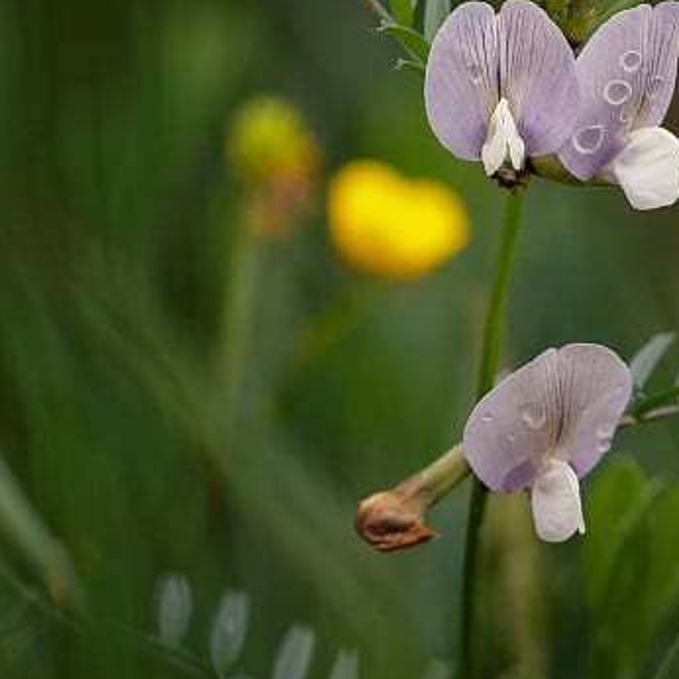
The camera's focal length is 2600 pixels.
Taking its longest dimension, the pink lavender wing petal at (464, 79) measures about 1.5 centimeters.
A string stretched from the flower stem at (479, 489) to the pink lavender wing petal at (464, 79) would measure 4.5 centimeters.
